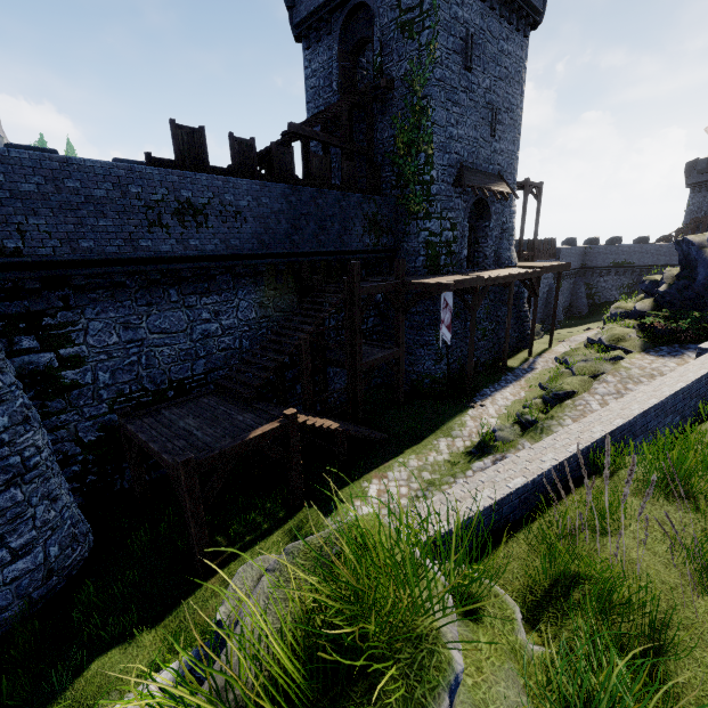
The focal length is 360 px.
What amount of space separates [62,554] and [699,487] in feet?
40.8

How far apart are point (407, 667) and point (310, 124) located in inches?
756

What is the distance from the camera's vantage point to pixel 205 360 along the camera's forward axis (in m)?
13.7

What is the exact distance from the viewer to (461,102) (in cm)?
1873

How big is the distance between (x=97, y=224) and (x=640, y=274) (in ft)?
187

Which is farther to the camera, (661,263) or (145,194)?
(661,263)

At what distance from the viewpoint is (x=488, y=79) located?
19985mm

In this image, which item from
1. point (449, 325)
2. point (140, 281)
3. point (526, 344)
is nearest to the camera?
point (140, 281)

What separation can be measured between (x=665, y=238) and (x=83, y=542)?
6239 cm

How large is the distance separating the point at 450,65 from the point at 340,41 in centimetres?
707

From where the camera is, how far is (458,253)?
2110cm

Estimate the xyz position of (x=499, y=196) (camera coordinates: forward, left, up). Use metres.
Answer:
(23.11, -9.23, 9.91)

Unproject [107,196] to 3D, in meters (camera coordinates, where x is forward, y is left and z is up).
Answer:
(10.23, 6.85, 4.38)

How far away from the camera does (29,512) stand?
8103 mm

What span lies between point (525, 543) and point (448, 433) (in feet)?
35.1

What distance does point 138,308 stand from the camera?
11700 millimetres

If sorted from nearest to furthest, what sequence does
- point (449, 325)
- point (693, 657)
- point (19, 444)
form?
point (693, 657)
point (19, 444)
point (449, 325)

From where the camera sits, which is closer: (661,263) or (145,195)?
(145,195)

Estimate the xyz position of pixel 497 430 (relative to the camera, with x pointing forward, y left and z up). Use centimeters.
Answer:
(1359, -538, -286)

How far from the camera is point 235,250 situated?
13.3 m

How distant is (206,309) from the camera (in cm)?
1339

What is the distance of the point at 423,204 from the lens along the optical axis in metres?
18.7

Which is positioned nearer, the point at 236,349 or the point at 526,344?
the point at 236,349
